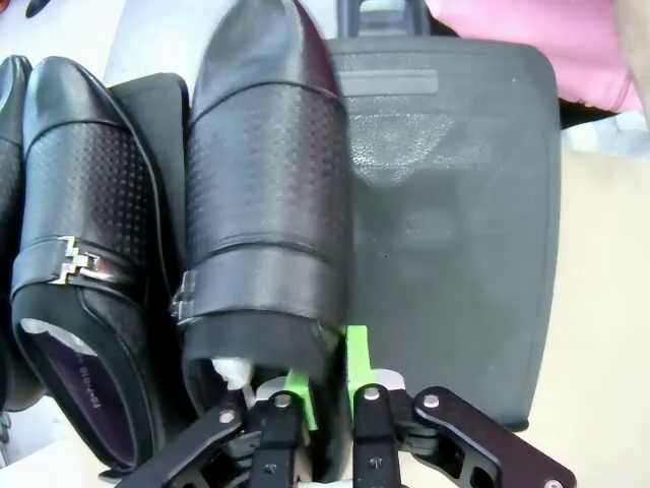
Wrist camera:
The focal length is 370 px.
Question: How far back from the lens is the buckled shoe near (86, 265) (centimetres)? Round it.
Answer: Roughly 15 cm from the viewpoint.

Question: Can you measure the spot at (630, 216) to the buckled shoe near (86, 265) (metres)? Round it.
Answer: My estimate is 0.42 m.

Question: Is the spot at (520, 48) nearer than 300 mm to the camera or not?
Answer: yes

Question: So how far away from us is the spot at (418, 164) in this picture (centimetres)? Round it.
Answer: Estimated at 19 cm.

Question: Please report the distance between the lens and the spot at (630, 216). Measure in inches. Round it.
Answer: I'd say 10 in.

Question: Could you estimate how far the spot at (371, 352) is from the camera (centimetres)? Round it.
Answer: 22 cm or so.

